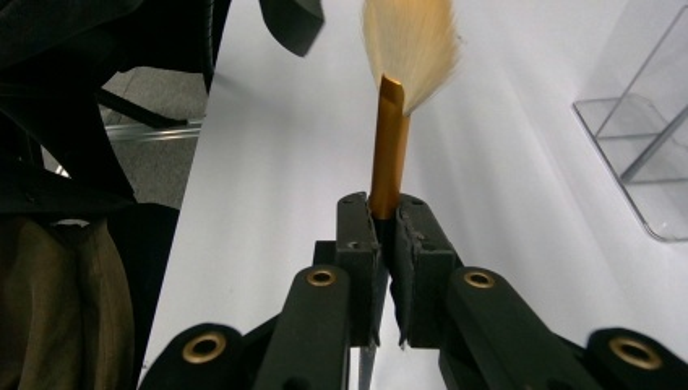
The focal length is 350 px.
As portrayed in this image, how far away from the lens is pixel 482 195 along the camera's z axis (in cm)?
23.8

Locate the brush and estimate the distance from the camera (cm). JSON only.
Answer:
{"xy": [388, 147], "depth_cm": 8.5}

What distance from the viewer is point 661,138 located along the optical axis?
0.198m

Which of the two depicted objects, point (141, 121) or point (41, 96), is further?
point (141, 121)

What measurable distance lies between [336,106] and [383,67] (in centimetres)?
22.7

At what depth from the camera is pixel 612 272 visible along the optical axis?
200 millimetres

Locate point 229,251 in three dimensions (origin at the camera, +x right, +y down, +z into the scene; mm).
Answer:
(-74, 36, 229)

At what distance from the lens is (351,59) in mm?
342

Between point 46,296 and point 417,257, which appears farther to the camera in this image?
point 46,296

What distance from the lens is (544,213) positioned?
226mm

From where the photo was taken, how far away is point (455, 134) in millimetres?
273

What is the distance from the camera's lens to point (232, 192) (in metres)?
0.258

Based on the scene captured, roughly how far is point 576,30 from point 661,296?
0.269 metres

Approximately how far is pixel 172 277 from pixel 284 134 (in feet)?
0.445

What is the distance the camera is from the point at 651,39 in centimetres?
20.0

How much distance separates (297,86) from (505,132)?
18.2 centimetres

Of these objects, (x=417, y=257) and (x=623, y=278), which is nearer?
(x=417, y=257)

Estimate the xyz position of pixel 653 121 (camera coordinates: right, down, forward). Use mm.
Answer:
(178, -43, 202)
